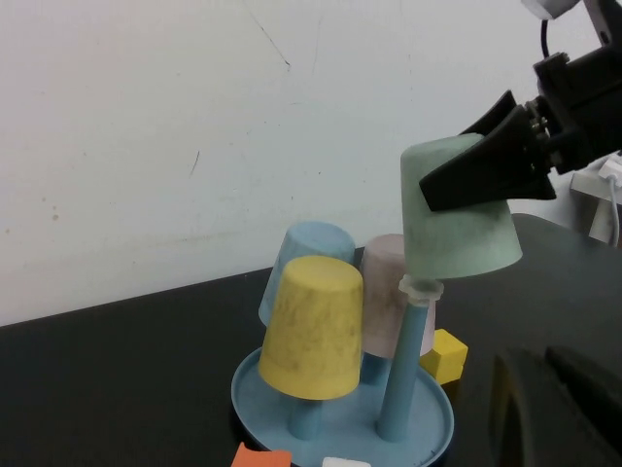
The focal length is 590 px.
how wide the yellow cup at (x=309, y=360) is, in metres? 0.061 m
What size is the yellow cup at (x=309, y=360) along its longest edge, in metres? 0.093 m
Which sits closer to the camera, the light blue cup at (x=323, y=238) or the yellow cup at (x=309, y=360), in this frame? the yellow cup
